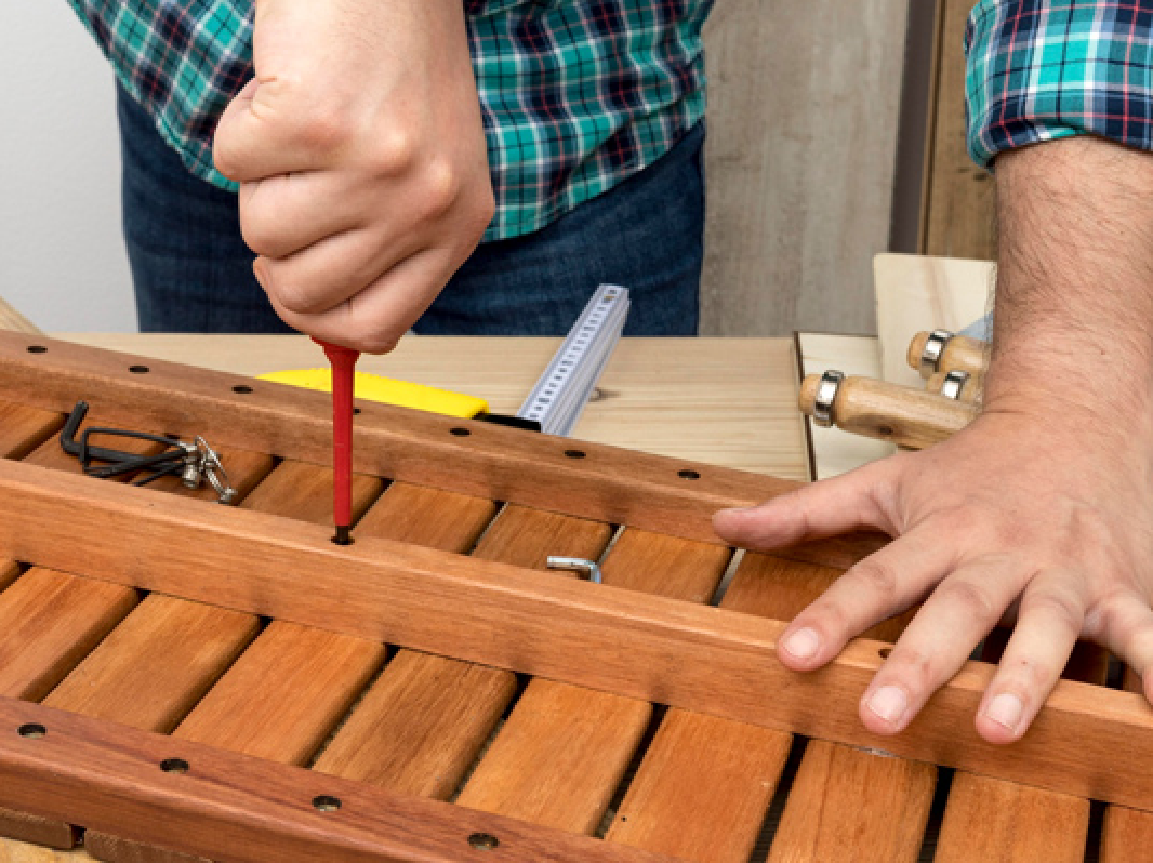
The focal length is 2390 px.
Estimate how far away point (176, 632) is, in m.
1.005
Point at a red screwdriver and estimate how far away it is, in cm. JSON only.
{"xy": [342, 433], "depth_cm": 98.7}
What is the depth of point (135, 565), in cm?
103.2
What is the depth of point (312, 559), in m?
1.000
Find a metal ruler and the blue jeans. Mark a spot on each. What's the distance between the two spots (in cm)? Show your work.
Metal ruler: pixel (578, 364), depth ≈ 128.2 cm
Blue jeans: pixel (476, 295), depth ≈ 146.4 cm
Offset across the image ≈ 6.9 cm
Depth offset = 146.4 - 128.2 = 18.2 cm
Straight-line distance = sqrt(offset across the image^2 + depth offset^2) = sqrt(6.9^2 + 18.2^2) = 19.5 cm
